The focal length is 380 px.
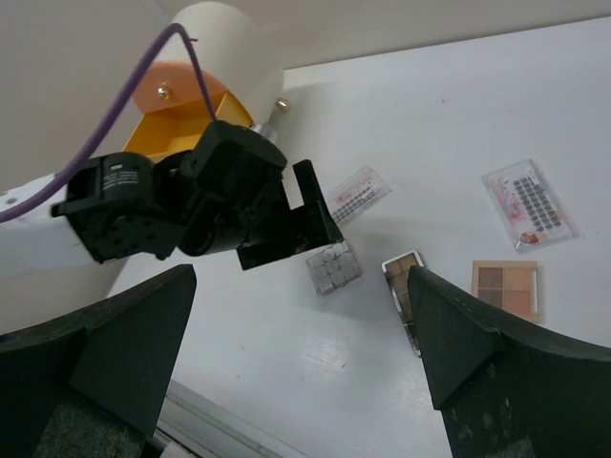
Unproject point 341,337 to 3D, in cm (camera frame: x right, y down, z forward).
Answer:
(3.5, 14.4, 48.6)

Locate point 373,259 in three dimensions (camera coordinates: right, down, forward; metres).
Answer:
(0.083, 0.046, 0.523)

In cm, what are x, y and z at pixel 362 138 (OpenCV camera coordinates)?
(8.4, -15.2, 65.3)

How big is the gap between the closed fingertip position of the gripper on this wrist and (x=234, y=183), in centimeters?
17.6

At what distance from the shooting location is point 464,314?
94 millimetres

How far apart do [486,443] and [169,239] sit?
26.8 cm

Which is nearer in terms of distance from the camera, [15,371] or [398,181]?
[15,371]

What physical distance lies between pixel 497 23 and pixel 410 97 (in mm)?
179

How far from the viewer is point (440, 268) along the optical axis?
0.471 m

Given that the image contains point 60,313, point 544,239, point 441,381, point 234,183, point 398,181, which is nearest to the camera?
point 441,381

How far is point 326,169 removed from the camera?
0.656 metres

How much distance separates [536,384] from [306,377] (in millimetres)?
453

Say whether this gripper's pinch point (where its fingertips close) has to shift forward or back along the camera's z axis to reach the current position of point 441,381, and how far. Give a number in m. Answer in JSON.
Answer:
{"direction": "back", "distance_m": 0.039}

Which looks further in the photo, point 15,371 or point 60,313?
point 60,313

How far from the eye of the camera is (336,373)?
0.466 meters

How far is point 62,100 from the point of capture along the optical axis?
0.719 m

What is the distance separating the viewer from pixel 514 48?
595 millimetres

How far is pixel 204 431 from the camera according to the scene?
512 millimetres

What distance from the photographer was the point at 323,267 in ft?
1.807

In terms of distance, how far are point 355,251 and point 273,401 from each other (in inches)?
9.04

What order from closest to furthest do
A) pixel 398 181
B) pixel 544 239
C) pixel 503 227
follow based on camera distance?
pixel 544 239
pixel 503 227
pixel 398 181

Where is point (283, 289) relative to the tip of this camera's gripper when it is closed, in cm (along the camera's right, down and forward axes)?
(-4.1, 7.7, 42.0)

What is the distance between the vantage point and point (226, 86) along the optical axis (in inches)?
23.57

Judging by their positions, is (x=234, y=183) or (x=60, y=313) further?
(x=60, y=313)

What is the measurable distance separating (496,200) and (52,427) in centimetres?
50.4

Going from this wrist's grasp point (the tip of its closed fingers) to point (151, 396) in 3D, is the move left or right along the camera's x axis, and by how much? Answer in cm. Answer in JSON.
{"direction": "left", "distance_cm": 4.3}

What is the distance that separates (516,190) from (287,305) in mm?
347
